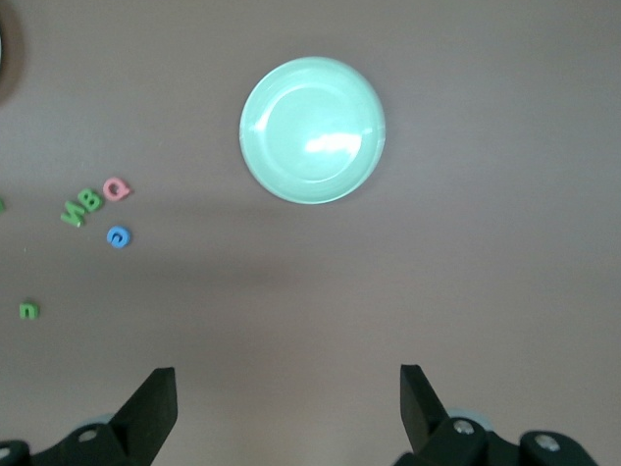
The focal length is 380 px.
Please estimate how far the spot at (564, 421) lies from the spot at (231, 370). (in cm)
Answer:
Roughly 54.5 centimeters.
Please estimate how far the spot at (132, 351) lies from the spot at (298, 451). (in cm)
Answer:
Roughly 31.9 centimeters.
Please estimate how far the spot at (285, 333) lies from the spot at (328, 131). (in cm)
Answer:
Roughly 31.4 centimeters.
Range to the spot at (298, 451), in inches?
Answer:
Roughly 24.7 inches.
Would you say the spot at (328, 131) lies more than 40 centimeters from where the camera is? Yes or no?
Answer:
Yes.
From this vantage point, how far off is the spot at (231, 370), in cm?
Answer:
Roughly 61.1 centimeters.
